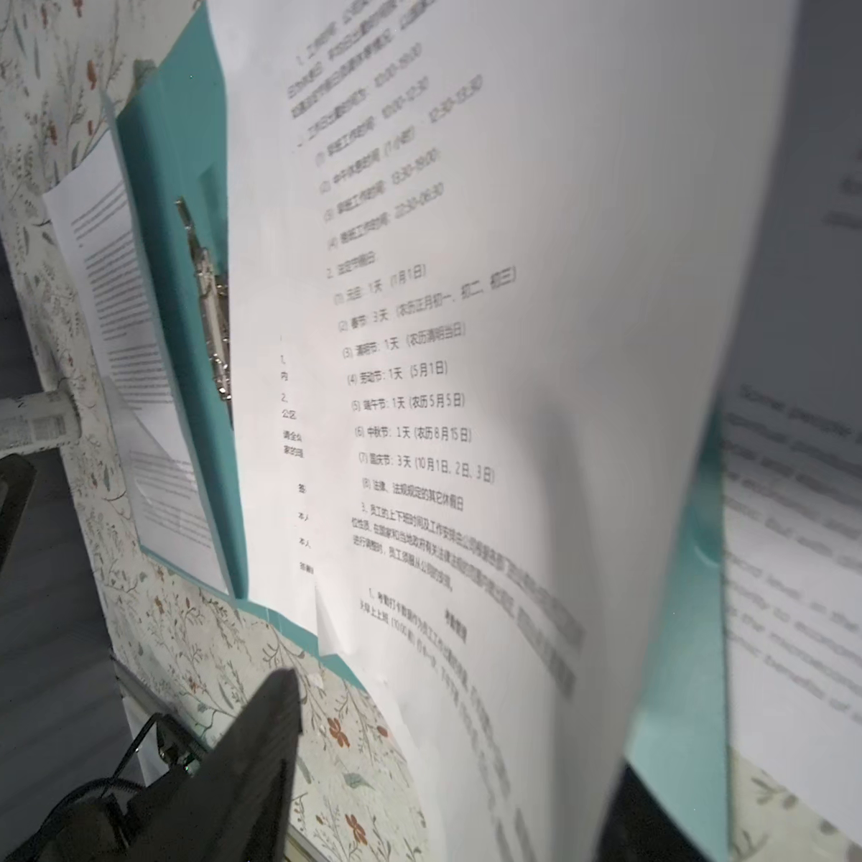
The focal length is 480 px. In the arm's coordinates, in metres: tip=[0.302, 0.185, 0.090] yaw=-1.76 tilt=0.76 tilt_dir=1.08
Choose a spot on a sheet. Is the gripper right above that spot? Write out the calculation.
Sheet: pixel (89, 202)
Where the gripper would land: (581, 541)
Offset right in the picture ~ -0.388 m
Offset up in the picture ~ 0.129 m
Picture right, in the arm's axes = (cos(yaw), sin(yaw)) = (cos(-1.76), sin(-1.76)) = (-0.188, -0.982)
Picture up, in the arm's axes = (-sin(yaw), cos(yaw)) = (0.982, -0.188)
Move = offset right * picture right + offset up * picture up = -0.388 * (-0.188, -0.982) + 0.129 * (0.982, -0.188) = (0.200, 0.357) m
New position = tip + move = (0.302, 0.185) + (0.200, 0.357) = (0.502, 0.542) m
Distance to move = sqrt(0.200**2 + 0.357**2) = 0.409 m
Lined up (within 0.02 m)? 0.409 >= 0.02, so no
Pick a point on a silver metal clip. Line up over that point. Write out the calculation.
Silver metal clip: pixel (213, 292)
Where the gripper would land: (581, 541)
Offset right in the picture ~ -0.173 m
Offset up in the picture ~ 0.070 m
Picture right, in the arm's axes = (cos(yaw), sin(yaw)) = (cos(-1.76), sin(-1.76)) = (-0.188, -0.982)
Picture up, in the arm's axes = (-sin(yaw), cos(yaw)) = (0.982, -0.188)
Move = offset right * picture right + offset up * picture up = -0.173 * (-0.188, -0.982) + 0.070 * (0.982, -0.188) = (0.101, 0.157) m
New position = tip + move = (0.302, 0.185) + (0.101, 0.157) = (0.403, 0.342) m
Distance to move = sqrt(0.101**2 + 0.157**2) = 0.187 m
Already lined up (within 0.02 m)? 0.187 >= 0.02, so no
